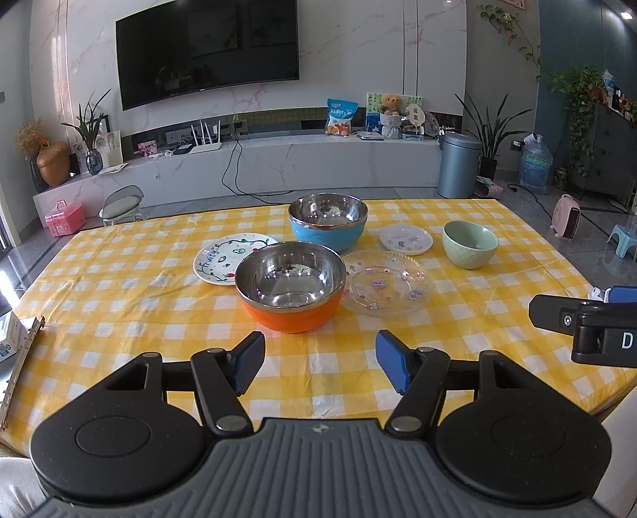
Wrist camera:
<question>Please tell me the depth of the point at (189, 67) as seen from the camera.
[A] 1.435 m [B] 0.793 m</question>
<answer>[A]</answer>
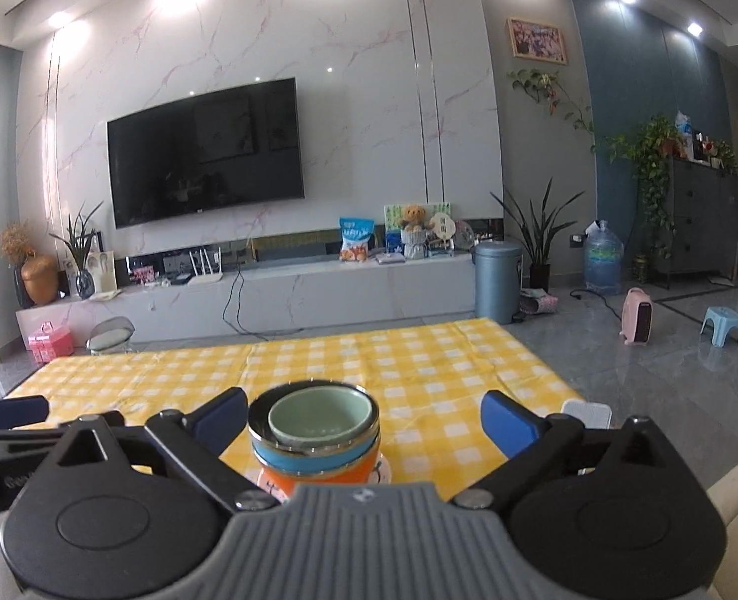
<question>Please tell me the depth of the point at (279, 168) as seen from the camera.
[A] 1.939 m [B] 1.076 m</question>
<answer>[A]</answer>
